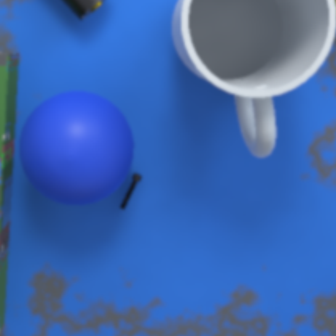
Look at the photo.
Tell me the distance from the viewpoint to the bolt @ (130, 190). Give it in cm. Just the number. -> 40.3
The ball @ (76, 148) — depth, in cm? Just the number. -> 33.5
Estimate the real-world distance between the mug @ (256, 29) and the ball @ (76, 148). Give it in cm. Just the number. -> 13.8
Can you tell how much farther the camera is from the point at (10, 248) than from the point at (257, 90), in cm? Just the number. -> 12.0
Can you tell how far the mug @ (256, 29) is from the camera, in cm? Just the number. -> 38.7
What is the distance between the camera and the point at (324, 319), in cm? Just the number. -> 42.9
